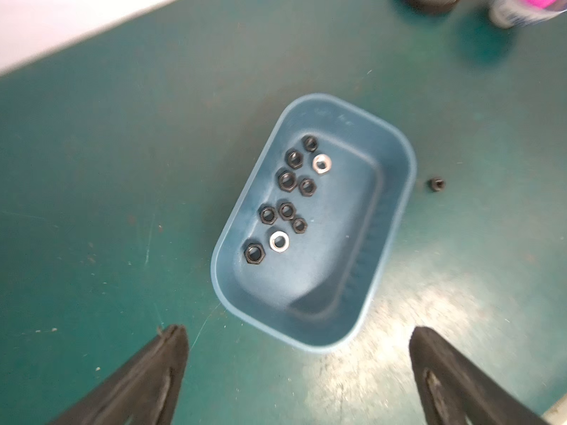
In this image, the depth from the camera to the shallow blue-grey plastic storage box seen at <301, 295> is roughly 0.294 meters.
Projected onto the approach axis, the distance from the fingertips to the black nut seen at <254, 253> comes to 0.178 meters.
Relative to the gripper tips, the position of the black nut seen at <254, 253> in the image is higher.
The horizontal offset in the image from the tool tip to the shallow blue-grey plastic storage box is 0.003 meters right.
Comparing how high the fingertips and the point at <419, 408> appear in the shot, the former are higher.
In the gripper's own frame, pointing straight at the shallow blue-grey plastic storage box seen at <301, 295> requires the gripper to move down.
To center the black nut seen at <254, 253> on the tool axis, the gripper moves 0.056 meters left and 0.095 meters down.
